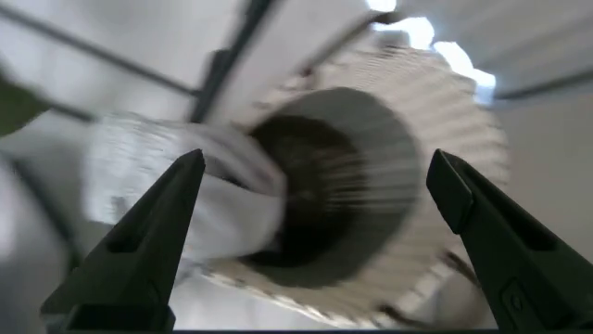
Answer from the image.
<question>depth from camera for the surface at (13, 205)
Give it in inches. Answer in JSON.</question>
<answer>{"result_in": 22.0}</answer>
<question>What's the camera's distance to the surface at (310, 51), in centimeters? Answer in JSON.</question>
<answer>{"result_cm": 89.9}</answer>
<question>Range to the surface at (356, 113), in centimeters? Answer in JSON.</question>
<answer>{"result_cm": 60.5}</answer>
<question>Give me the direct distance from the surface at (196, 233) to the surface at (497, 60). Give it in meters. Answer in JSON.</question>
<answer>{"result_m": 1.304}</answer>
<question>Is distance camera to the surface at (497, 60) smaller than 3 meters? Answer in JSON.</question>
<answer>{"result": true}</answer>
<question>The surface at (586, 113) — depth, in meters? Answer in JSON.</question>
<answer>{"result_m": 0.834}</answer>
